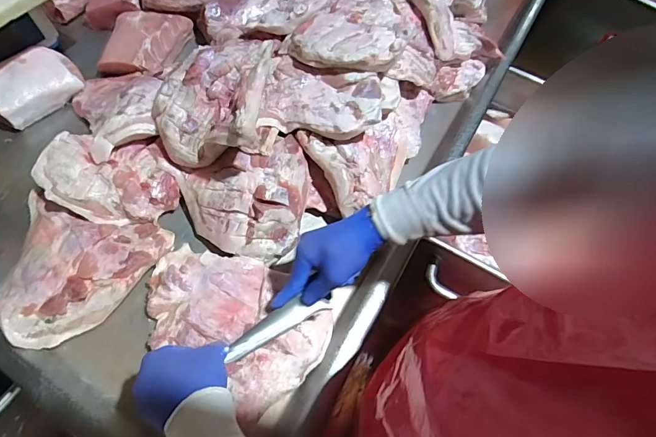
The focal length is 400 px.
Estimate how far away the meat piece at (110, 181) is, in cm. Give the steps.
Edge pixels: (30, 172), (179, 193)
Physical size ≈ 23.4 cm
Size in pixels = √((179 - 30)² + (193 - 172)²) = 150 px
Depth = focal length · physical size / size in pixels = 400 · 23.4 / 150 = 62.4 cm
